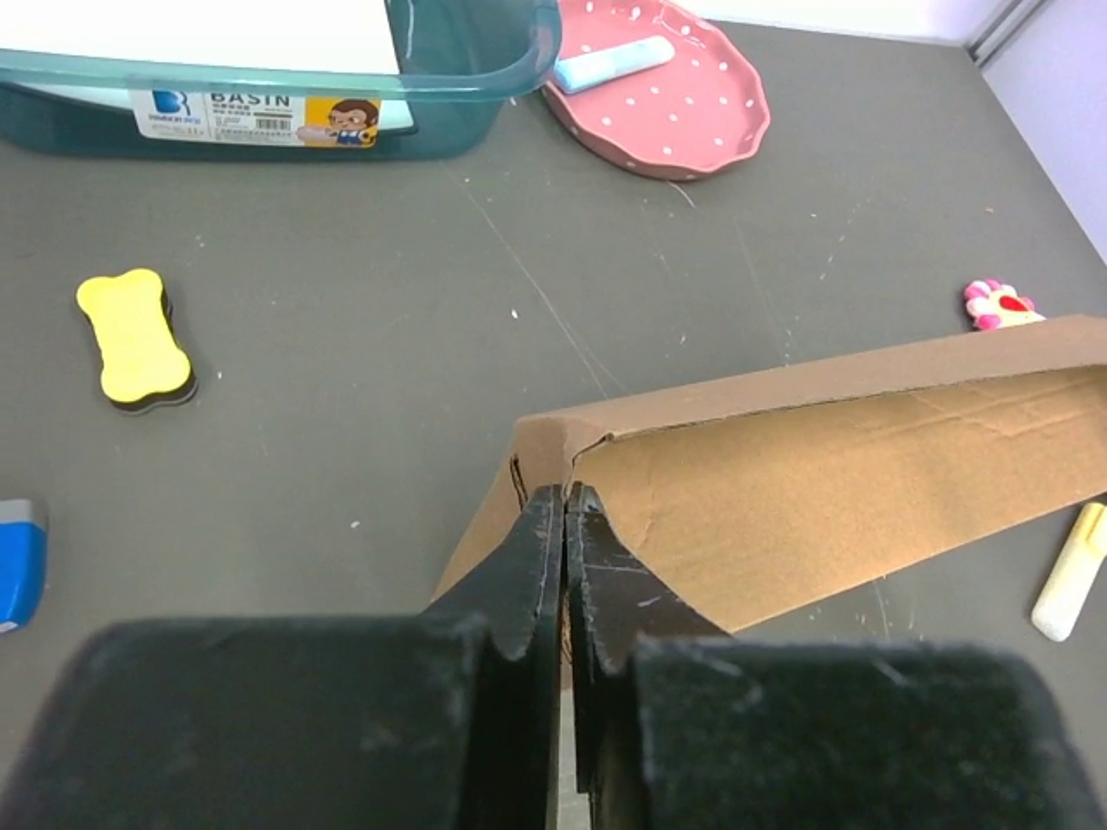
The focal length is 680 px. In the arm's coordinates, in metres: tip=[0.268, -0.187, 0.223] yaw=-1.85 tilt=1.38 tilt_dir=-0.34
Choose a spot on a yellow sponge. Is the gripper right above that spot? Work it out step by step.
Yellow sponge: at (147, 370)
Where the gripper would land: (566, 503)
Gap right in the image ≈ -0.155 m
Gap up in the image ≈ 0.118 m
Image right, in the arm's axes = (cos(yaw), sin(yaw)) = (cos(-1.85), sin(-1.85)) = (-0.276, -0.961)
Image up, in the arm's axes = (-sin(yaw), cos(yaw)) = (0.961, -0.276)
Move = gap right * image right + gap up * image up = -0.155 * (-0.276, -0.961) + 0.118 * (0.961, -0.276) = (0.156, 0.116) m
New position = tip + move = (0.268, -0.187) + (0.156, 0.116) = (0.424, -0.071) m
Length of the move = sqrt(0.156^2 + 0.116^2) = 0.194 m
Lined up (within 0.02 m)? 0.194 >= 0.02, so no
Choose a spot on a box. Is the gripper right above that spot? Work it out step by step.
Box: at (770, 491)
Where the gripper would land: (566, 503)
Gap right in the image ≈ 0.066 m
Gap up in the image ≈ 0.019 m
Image right, in the arm's axes = (cos(yaw), sin(yaw)) = (cos(-1.85), sin(-1.85)) = (-0.276, -0.961)
Image up, in the arm's axes = (-sin(yaw), cos(yaw)) = (0.961, -0.276)
Move = gap right * image right + gap up * image up = 0.066 * (-0.276, -0.961) + 0.019 * (0.961, -0.276) = (0.000, -0.069) m
New position = tip + move = (0.268, -0.187) + (0.000, -0.069) = (0.268, -0.256) m
Length of the move = sqrt(0.000^2 + (-0.069)^2) = 0.069 m
Lined up (within 0.02 m)? 0.069 >= 0.02, so no
